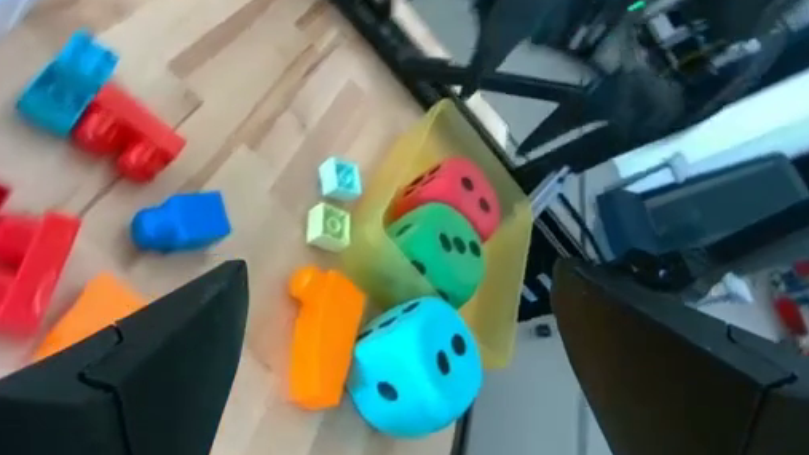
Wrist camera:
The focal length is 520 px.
> Is the red die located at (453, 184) within 20 centimeters of the gripper's fingertips by straight-line distance?
[a] Yes
[b] No
b
> Would the green block located at (436, 238) be too far for the gripper if its fingertips can move just 21 centimeters?
[a] Yes
[b] No
a
